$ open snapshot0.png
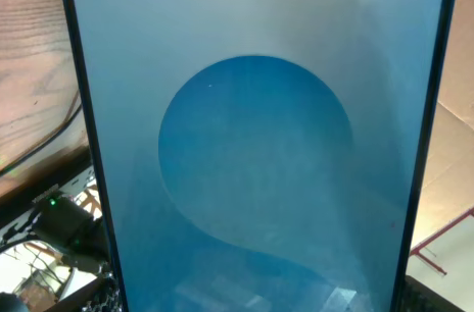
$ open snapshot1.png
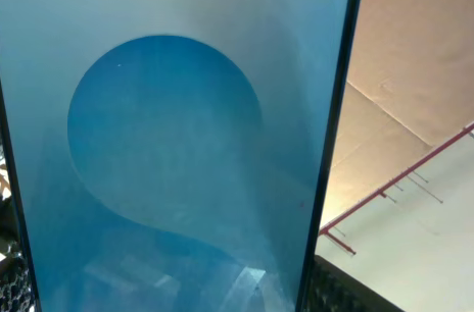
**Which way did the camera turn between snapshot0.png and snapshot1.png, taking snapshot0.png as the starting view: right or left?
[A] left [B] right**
B

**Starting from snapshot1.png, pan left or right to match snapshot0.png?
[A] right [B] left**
B

